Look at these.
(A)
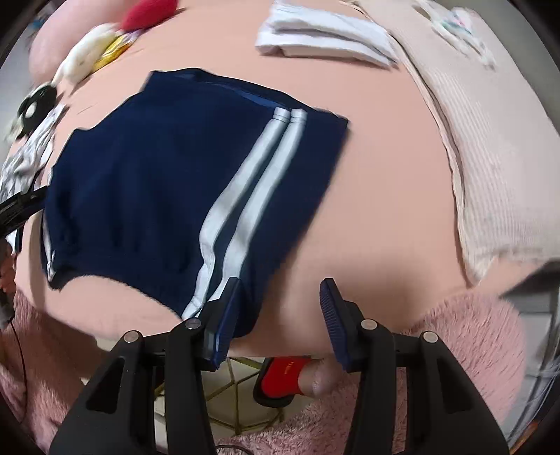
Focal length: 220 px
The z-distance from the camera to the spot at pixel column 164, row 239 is 13.4 centimetres.
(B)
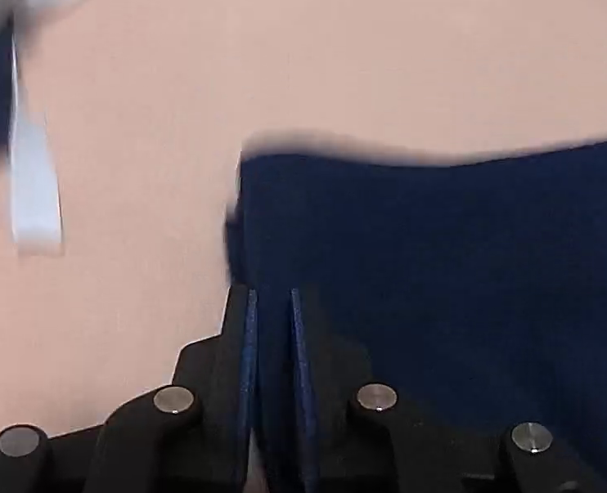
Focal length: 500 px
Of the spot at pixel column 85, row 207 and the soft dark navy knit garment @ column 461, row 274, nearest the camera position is the spot at pixel column 85, row 207.
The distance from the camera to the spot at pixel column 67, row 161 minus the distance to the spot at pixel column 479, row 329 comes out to -2.7 centimetres.
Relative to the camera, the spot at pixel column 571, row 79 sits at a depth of 29.4 centimetres.
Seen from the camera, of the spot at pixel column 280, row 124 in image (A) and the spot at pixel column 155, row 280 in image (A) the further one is the spot at pixel column 280, row 124 in image (A).
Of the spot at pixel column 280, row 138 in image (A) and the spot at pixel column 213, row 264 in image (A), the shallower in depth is the spot at pixel column 213, row 264 in image (A).
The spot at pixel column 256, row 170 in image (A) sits 14.8 centimetres from the camera.
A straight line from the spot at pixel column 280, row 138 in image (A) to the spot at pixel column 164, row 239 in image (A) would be 11.2 centimetres long.
